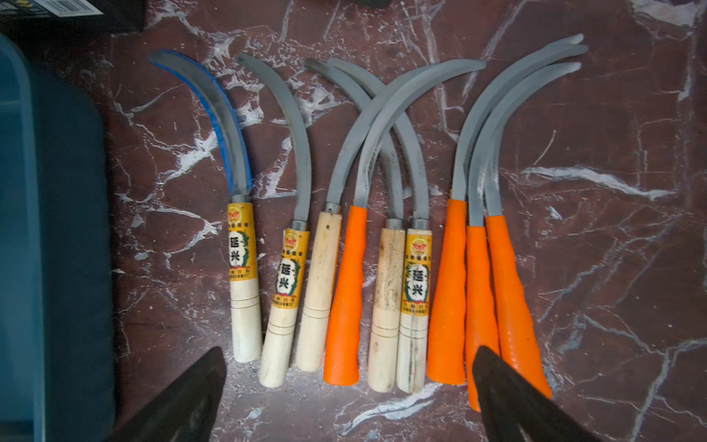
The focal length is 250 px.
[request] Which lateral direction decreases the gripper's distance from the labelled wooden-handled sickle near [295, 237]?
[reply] Left
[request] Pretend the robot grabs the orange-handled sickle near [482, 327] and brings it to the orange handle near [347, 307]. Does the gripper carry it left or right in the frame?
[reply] Left
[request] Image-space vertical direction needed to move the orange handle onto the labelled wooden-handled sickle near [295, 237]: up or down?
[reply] Up
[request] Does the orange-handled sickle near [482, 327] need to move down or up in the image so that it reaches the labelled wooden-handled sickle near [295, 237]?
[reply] Up
